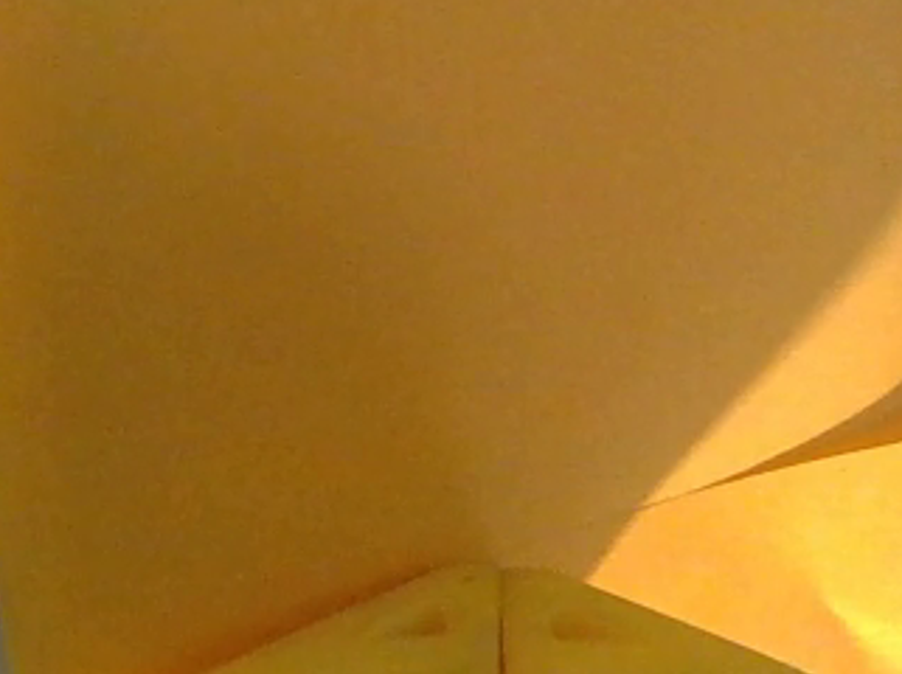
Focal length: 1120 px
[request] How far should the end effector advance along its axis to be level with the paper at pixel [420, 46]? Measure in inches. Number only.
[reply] 0.6
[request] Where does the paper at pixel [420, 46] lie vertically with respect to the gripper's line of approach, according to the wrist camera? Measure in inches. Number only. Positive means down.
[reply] -1.8
